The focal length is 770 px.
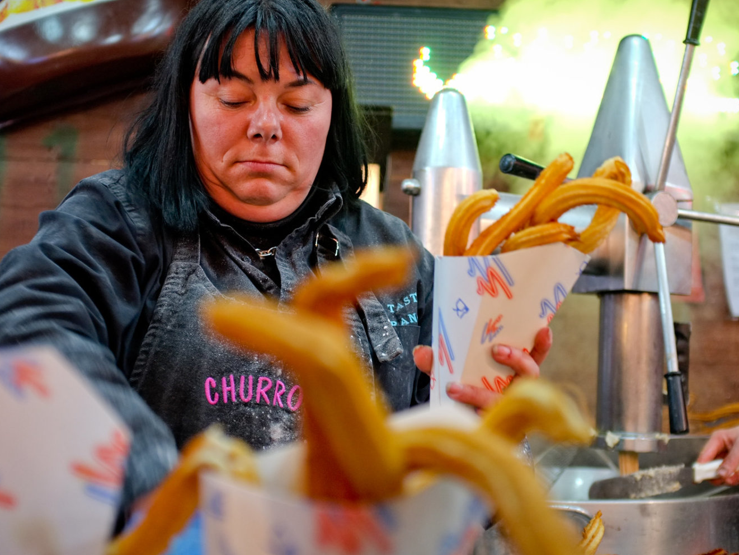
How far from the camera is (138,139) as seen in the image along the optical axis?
4.28 feet

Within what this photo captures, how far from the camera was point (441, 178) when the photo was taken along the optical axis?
1.86 metres

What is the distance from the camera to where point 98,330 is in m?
1.00

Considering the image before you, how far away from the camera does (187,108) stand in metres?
1.24

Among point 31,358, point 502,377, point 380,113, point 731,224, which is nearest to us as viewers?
point 31,358

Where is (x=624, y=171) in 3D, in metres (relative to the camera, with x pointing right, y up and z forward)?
(0.38, 0.16, 1.17)

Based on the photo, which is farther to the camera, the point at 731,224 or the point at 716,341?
the point at 716,341

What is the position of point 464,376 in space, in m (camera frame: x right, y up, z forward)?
(0.13, -0.14, 1.07)

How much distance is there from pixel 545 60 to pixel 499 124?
0.27m

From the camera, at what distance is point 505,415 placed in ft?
1.41

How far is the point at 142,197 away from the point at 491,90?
5.93 ft

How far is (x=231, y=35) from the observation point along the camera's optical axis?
1.13m

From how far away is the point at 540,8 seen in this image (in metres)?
2.84

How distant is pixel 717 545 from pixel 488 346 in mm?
845

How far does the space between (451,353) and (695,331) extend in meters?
2.11

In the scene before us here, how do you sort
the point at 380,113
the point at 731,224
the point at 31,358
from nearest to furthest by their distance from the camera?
the point at 31,358 < the point at 731,224 < the point at 380,113

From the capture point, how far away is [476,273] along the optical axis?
1.03 meters

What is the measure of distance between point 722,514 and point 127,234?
50.0 inches

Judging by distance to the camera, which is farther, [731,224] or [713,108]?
[713,108]

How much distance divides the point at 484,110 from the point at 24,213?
1716 mm

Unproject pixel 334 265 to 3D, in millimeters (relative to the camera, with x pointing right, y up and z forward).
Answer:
(-59, 19, 1288)

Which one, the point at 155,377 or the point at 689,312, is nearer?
the point at 155,377

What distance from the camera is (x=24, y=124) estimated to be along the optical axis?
9.33 feet
